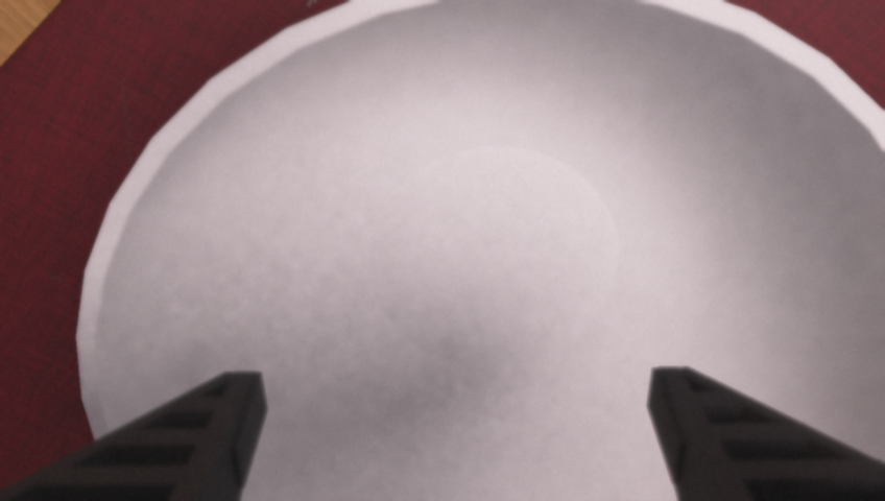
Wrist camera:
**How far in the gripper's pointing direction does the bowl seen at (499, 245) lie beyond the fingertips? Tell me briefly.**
Roughly 64mm ahead of the tips.

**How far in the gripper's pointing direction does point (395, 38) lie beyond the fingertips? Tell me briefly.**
Roughly 39mm ahead of the tips.

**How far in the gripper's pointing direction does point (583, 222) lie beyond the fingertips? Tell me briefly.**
Roughly 65mm ahead of the tips.

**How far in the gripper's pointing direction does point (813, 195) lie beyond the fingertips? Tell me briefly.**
Roughly 36mm ahead of the tips.

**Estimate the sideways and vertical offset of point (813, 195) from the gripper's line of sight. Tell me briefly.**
68mm to the right and 18mm up.

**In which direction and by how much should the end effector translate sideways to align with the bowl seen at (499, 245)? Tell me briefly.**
Probably 11mm to the right.

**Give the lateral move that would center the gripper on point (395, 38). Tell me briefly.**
Maybe 11mm to the left.

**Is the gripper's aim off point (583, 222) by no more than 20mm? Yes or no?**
No.

